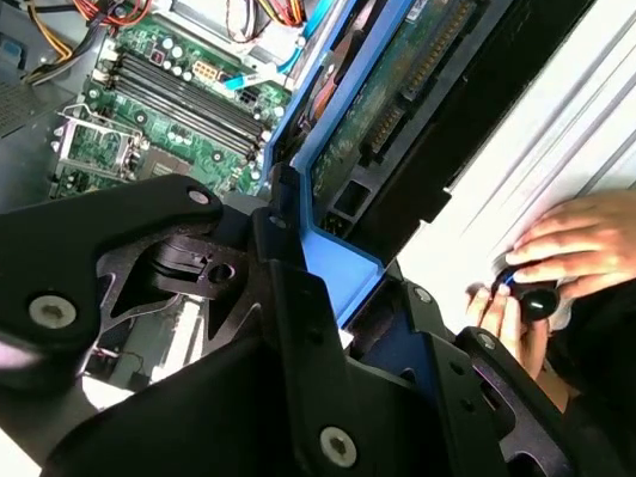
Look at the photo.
* **lens-to-point x=17, y=0 distance:** 37.2 cm
* **depth to point x=472, y=312:** 50.9 cm
* **point x=280, y=257 depth (from camera):** 10.5 cm
* **nearer to lens (point x=454, y=96 / point x=576, y=77):** point x=454, y=96
* **point x=497, y=429 observed depth:** 10.9 cm
* **point x=312, y=161 depth from viewpoint:** 15.9 cm
* **point x=280, y=257 to point x=497, y=429 dist:** 6.4 cm
